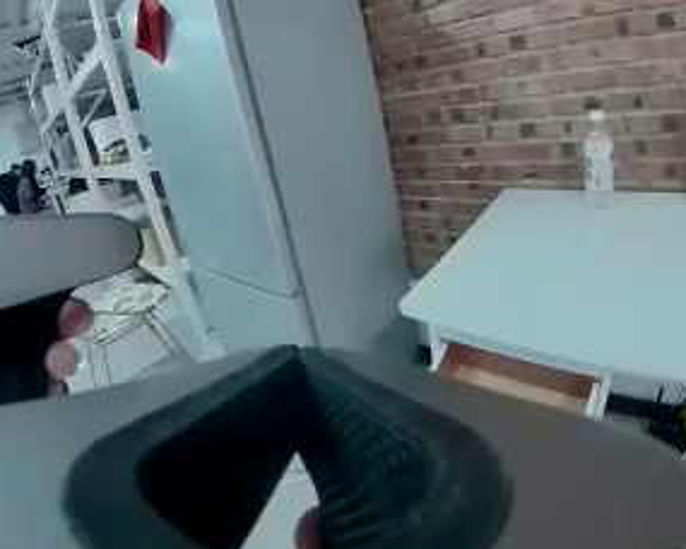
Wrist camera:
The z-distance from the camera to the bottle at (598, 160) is 70.2 centimeters.
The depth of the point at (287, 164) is 77.6 centimeters.
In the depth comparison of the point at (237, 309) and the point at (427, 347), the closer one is the point at (237, 309).
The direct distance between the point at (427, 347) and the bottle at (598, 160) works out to 94.5 centimeters.
